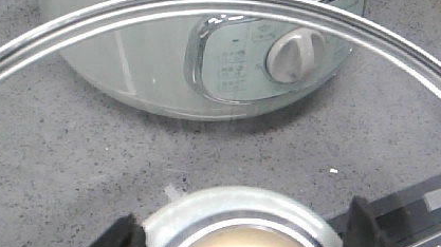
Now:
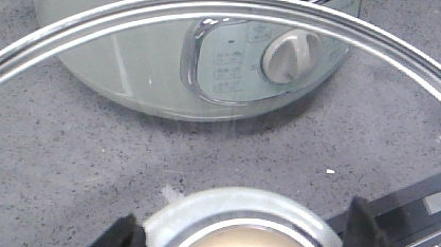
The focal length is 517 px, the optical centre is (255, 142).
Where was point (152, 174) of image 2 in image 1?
[156, 173]
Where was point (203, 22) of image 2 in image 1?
[208, 21]
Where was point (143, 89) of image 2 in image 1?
[146, 87]
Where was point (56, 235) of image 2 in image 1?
[60, 233]
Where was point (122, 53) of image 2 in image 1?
[125, 51]
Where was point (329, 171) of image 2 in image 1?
[332, 170]
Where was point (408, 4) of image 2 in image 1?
[412, 4]
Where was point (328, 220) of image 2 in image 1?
[329, 219]
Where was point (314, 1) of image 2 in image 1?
[318, 0]
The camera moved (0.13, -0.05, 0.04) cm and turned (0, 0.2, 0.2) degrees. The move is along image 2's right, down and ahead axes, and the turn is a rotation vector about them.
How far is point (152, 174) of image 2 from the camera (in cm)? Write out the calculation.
Same point in image 1: (156, 173)
Lens distortion: small
With the camera's turn undone = (156, 173) rotated by (0, -0.2, -0.2) degrees = (154, 173)
Parallax in x = 154 − 152 = 2 px, too small to triangulate
Depth by eye ≈ 35.3 cm
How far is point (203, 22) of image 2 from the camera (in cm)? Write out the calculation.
Same point in image 1: (208, 21)
Lens distortion: small
With the camera's turn undone = (208, 21) rotated by (0, -0.2, -0.2) degrees = (206, 21)
Parallax in x = 206 − 203 = 3 px, too small to triangulate
Depth by eye ≈ 28.1 cm
